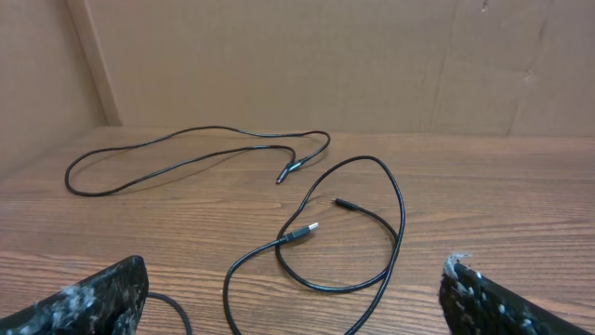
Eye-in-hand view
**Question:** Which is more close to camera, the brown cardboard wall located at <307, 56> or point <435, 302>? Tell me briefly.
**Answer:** Point <435, 302>, I think.

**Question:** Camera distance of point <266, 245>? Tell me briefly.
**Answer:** Roughly 337 millimetres from the viewpoint.

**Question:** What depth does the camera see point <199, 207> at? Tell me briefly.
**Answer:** About 408 millimetres.

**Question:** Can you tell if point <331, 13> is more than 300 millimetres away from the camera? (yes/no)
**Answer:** yes

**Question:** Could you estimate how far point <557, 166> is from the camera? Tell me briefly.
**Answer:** Roughly 473 millimetres.

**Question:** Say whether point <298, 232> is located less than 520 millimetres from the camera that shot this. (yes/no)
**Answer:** yes

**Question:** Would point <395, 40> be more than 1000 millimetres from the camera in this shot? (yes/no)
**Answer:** no

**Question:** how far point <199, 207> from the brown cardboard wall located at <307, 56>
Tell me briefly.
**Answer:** My estimate is 337 millimetres.

